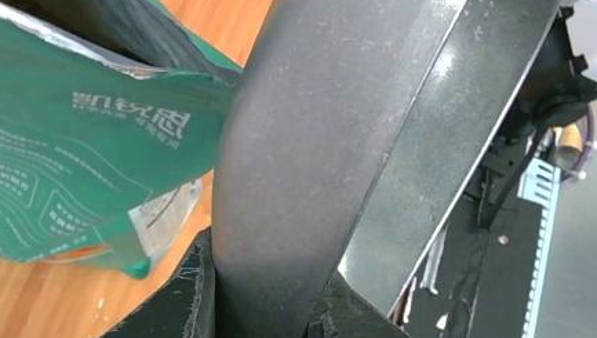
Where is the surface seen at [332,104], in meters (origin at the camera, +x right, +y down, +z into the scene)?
(0.005, -0.010, 0.091)

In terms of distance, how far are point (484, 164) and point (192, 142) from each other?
0.447 meters

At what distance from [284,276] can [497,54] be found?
13.0 cm

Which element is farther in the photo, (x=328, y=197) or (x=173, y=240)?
(x=173, y=240)

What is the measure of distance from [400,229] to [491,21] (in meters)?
0.076

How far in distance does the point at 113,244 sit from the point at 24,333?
166 millimetres

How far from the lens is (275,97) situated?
0.099 meters

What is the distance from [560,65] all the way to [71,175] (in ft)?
1.348

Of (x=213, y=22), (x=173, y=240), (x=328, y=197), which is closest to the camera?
(x=328, y=197)

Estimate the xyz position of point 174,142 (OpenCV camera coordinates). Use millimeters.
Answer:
(-43, -9, 206)

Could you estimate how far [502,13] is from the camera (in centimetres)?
18.7

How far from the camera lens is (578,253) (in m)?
0.613

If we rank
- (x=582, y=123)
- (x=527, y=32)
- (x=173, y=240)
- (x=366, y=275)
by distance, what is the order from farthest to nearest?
(x=582, y=123) > (x=173, y=240) > (x=366, y=275) > (x=527, y=32)

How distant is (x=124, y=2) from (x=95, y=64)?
1.36 inches

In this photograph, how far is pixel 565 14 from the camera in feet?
1.644

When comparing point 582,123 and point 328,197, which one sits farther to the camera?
point 582,123

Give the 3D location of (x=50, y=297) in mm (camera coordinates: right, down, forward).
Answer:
(-197, 102, 461)

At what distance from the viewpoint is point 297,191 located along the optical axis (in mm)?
96

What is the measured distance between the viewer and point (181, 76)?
156mm

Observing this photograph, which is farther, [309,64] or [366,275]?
[366,275]

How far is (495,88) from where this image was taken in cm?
20.2

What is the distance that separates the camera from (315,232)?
0.306ft

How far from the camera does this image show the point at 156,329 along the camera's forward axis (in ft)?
0.277
